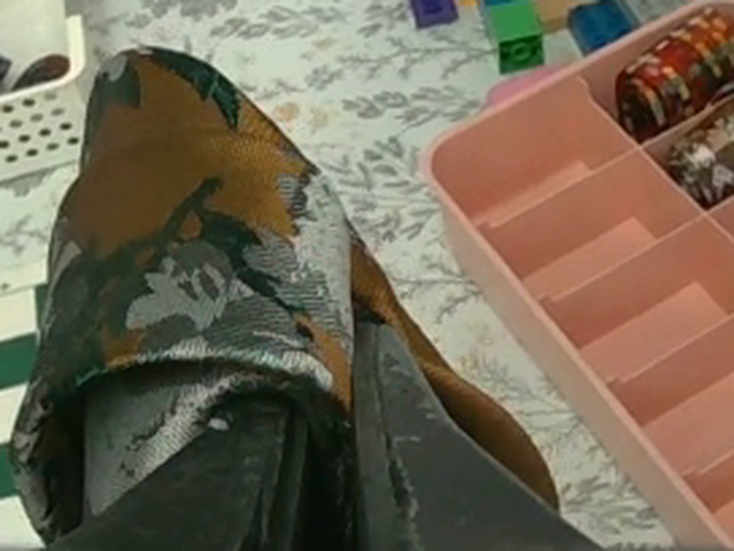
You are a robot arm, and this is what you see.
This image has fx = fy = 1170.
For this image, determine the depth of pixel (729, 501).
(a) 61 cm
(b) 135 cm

a

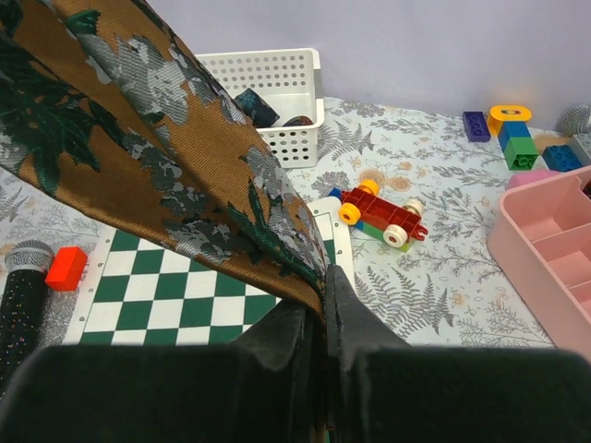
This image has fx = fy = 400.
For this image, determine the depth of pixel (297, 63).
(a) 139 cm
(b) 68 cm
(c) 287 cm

b

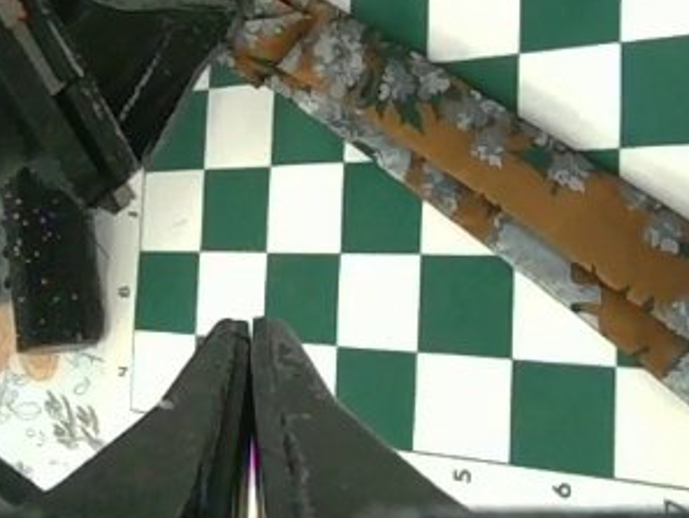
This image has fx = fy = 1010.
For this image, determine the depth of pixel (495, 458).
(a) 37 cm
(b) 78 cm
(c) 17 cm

a

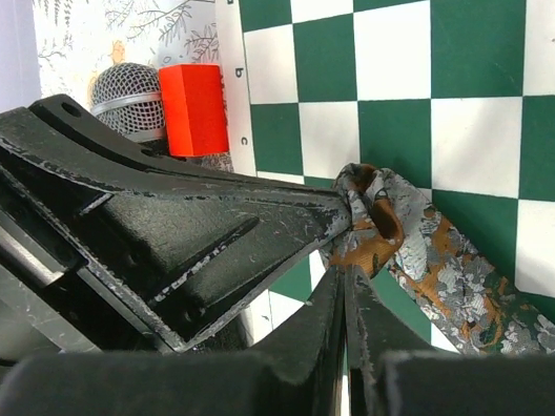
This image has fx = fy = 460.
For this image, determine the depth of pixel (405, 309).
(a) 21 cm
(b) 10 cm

a

